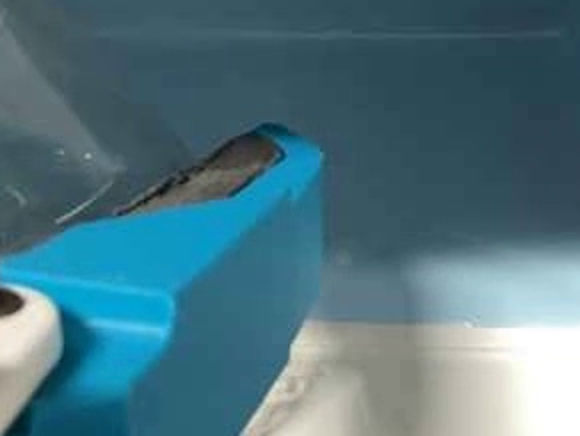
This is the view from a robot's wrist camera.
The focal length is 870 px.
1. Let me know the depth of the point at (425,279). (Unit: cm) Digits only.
23.0
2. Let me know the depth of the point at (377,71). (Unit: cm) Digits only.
29.9
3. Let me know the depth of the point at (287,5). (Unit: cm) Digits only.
31.4
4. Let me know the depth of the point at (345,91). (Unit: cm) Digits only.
29.4
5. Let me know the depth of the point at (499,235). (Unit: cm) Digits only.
23.6
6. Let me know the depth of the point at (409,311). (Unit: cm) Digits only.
22.3
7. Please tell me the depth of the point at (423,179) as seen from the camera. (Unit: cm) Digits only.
25.8
